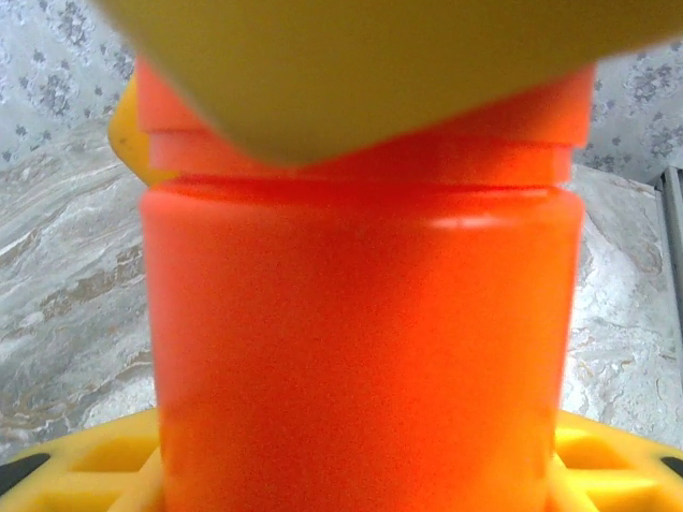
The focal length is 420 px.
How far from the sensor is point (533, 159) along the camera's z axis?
0.049m

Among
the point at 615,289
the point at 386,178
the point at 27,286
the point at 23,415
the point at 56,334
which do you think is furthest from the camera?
the point at 615,289

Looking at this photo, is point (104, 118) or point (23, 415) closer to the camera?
point (23, 415)

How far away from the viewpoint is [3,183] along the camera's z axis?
1.477 feet

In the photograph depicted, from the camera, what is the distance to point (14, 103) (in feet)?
1.561

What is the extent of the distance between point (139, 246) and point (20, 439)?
0.597ft

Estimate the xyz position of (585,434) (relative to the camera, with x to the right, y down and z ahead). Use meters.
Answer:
(0.040, 0.029, 0.067)

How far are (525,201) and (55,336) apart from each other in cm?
38.5

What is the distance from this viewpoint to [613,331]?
380 mm

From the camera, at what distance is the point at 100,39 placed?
54.4 cm

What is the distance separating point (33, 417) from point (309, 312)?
340 millimetres

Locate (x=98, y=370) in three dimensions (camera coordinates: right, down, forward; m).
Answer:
(-0.184, 0.087, 0.317)

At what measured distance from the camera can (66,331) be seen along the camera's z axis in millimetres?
338

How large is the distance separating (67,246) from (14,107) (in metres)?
0.210

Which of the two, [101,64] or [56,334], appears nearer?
[56,334]

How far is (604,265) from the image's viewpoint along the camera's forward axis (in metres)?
0.438

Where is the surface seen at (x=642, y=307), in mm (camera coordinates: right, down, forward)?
(293, 50, 403)

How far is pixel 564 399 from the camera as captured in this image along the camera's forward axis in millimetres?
332

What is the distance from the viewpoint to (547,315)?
0.169ft

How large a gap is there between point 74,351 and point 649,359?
1.573ft

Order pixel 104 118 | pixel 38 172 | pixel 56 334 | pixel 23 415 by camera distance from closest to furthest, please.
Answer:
pixel 23 415 < pixel 56 334 < pixel 38 172 < pixel 104 118

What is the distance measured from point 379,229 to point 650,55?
64.9 cm

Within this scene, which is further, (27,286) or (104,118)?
(104,118)
